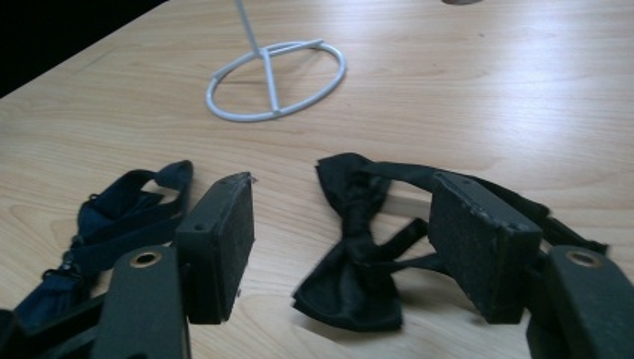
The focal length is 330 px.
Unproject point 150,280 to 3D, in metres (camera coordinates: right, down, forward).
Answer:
(-0.031, 0.019, 0.061)

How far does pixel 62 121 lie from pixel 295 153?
11.44 inches

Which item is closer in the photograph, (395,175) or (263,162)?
(395,175)

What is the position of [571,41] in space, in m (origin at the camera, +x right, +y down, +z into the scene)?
(0.204, -0.111, 0.256)

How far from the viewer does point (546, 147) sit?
189 mm

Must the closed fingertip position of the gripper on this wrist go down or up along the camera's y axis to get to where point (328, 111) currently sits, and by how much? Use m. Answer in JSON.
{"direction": "up", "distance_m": 0.063}

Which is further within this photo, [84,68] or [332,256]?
[84,68]

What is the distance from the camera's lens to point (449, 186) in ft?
0.30

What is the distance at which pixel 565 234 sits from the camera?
13.6 cm

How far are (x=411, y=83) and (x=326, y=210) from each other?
13.9 cm

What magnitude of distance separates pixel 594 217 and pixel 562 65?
14.2 cm

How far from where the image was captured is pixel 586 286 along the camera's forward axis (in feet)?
0.19

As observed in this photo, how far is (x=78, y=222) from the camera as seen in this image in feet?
0.63

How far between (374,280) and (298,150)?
0.387ft

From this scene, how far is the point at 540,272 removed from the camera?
0.225 ft

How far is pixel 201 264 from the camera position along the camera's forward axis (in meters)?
0.07

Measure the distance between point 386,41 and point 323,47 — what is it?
0.206ft

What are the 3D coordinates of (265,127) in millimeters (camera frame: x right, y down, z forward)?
(-40, -42, 260)

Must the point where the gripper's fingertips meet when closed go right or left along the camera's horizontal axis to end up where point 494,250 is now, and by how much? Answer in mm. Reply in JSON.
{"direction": "right", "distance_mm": 30}

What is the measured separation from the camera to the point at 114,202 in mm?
197

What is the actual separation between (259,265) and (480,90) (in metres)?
0.20

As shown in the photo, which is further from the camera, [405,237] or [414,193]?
[414,193]

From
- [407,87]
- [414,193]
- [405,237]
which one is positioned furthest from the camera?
[407,87]

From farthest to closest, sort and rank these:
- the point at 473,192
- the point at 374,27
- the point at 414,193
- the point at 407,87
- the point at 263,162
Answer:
the point at 374,27
the point at 407,87
the point at 263,162
the point at 414,193
the point at 473,192

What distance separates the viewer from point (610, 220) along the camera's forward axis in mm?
151

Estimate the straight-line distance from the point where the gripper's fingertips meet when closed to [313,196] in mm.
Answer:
88

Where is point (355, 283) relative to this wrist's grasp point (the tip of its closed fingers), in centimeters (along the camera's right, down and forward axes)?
(0.9, 3.8, 3.3)
